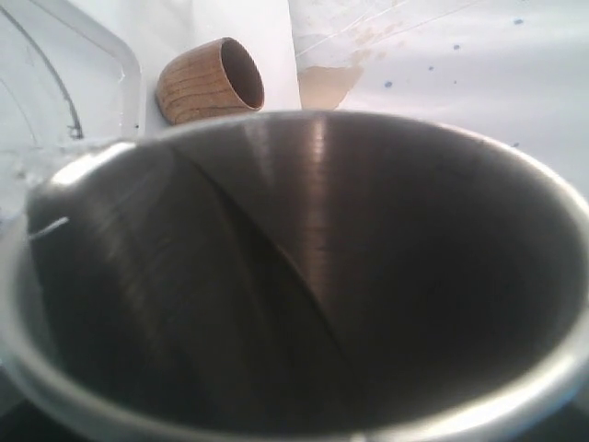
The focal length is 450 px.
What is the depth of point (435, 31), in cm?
76.9
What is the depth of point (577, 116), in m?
0.613
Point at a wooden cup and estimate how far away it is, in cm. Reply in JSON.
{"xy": [213, 80], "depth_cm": 40.8}
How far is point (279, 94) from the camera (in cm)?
74.9
